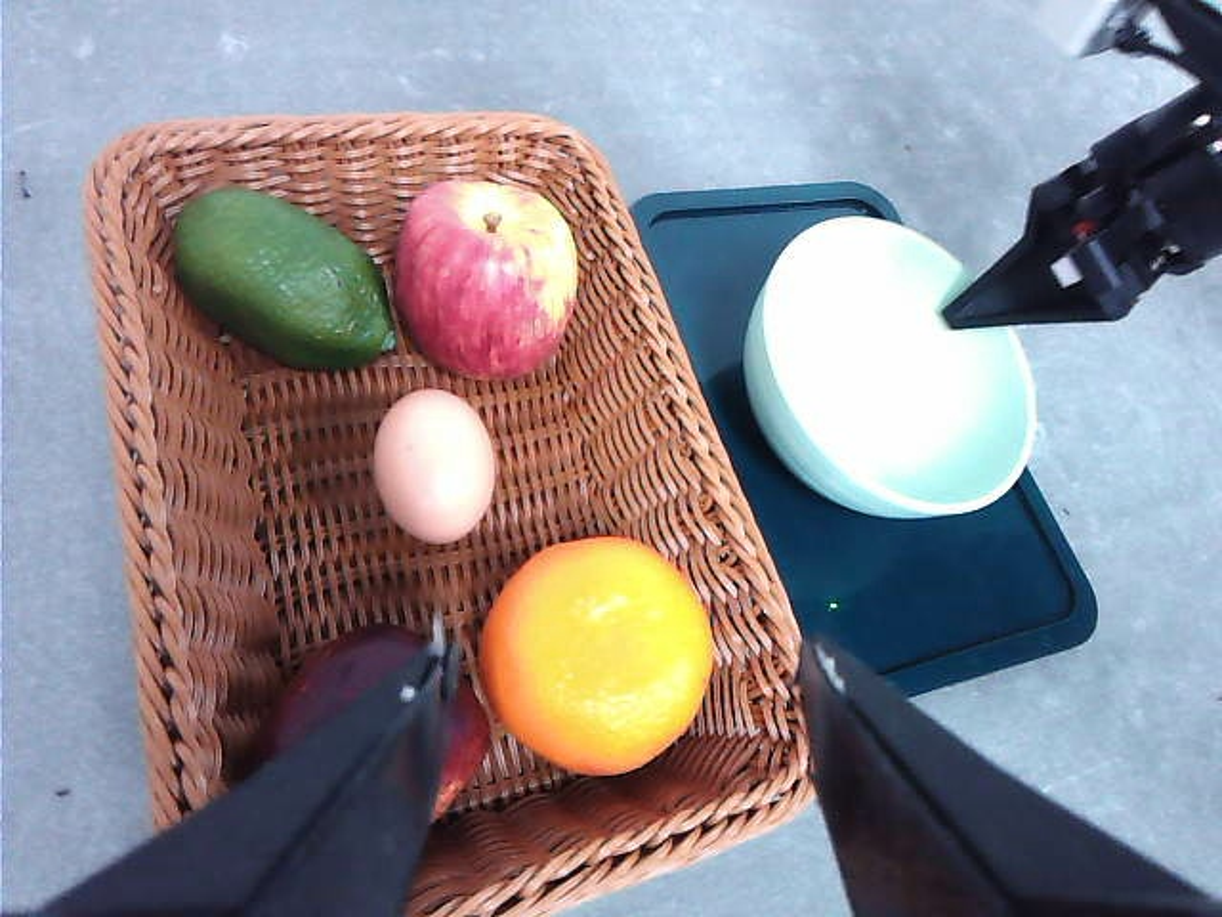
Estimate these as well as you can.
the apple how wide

Roughly 2.7 inches.

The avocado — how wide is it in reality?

Roughly 2.2 inches.

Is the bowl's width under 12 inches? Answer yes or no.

Yes.

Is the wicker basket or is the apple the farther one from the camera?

The apple.

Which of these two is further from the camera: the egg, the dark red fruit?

The egg.

